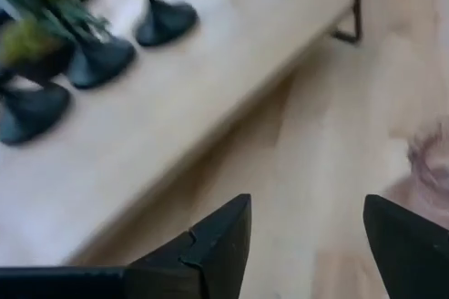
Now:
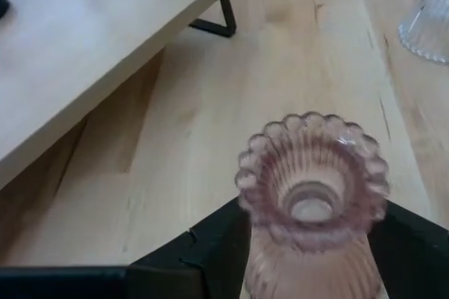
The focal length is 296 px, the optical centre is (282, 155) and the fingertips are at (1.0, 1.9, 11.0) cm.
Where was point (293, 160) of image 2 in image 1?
[440, 148]
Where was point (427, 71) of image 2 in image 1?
out of view
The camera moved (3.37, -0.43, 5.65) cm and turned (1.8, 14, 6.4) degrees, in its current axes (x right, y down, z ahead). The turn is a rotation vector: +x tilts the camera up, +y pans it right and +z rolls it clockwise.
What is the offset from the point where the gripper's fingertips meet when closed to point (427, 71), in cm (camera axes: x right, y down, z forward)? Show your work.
In image 1: out of view, so can't triangulate
Depth ~ 22.0 cm
Right of the camera = (x - centre x) * depth / focal length = (427 - 282) * 22.0 / 296 = 10.8 cm
Down from the camera = (y - centre y) * depth / focal length = (71 - 155) * 22.0 / 296 = -6.2 cm
From the fingertips = (right, down, depth) - fingertips = (10.8, -6.2, 22.0) - (1.0, 1.9, 11.0) = (9.8, -8.1, 11.0) cm
Would the fingertips close on that exact spot? no
